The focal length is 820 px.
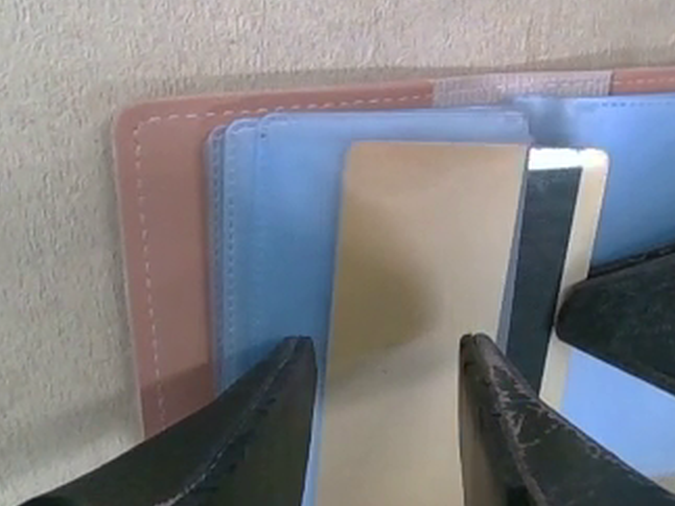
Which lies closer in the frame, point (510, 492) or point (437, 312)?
point (510, 492)

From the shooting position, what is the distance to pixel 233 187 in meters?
0.143

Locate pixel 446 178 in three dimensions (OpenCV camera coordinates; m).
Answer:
(0.020, -0.014, 0.151)

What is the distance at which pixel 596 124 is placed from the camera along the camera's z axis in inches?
6.54

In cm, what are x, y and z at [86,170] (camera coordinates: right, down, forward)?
(-4.1, -1.4, 13.9)

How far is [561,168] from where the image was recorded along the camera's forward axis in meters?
0.158

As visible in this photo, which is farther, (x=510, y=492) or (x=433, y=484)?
(x=433, y=484)

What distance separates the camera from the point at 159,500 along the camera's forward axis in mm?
78

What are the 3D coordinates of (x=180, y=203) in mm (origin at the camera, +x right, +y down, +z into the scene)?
(-27, -9, 147)

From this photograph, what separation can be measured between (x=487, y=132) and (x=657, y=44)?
55mm

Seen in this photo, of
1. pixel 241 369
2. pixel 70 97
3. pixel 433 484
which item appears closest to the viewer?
pixel 70 97

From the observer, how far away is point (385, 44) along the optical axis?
151 mm

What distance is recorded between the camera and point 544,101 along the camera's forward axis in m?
0.165

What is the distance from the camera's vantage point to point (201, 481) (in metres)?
0.083

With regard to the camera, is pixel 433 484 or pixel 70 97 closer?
pixel 70 97

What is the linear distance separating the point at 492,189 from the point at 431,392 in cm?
4.4

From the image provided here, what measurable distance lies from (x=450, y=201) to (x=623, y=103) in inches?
1.89

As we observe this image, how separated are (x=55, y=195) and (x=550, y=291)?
0.318 ft

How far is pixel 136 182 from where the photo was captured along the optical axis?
0.143m

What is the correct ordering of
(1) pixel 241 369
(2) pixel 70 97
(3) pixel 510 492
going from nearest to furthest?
(3) pixel 510 492
(2) pixel 70 97
(1) pixel 241 369

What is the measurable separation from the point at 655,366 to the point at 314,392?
0.068m

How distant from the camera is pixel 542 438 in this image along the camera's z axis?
92 mm
